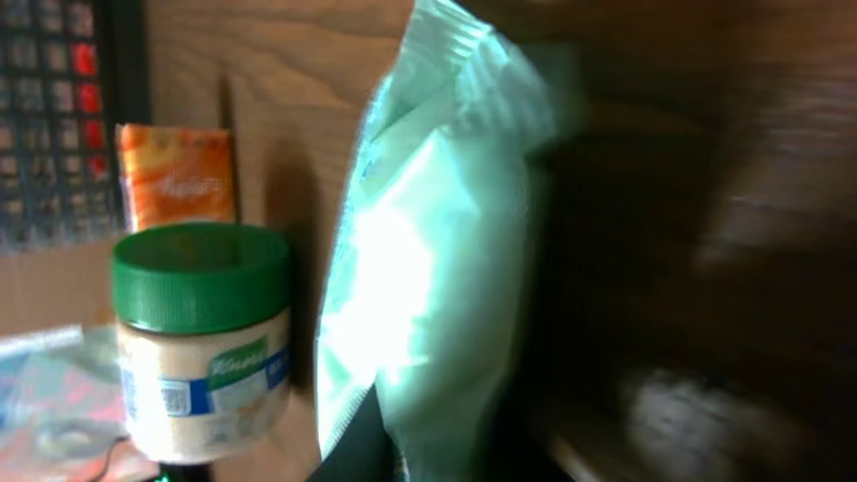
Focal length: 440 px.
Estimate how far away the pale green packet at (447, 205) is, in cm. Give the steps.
Actual size ≈ 7.7 cm
Endpoints: (388, 431), (494, 30)
Apparent size = sqrt((494 - 388)^2 + (431 - 30)^2) = 415 px
Distance = focal length * actual size / apparent size = 440 * 7.7 / 415 = 8.2 cm
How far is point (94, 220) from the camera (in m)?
0.47
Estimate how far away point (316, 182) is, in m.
0.17
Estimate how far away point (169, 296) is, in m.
0.15
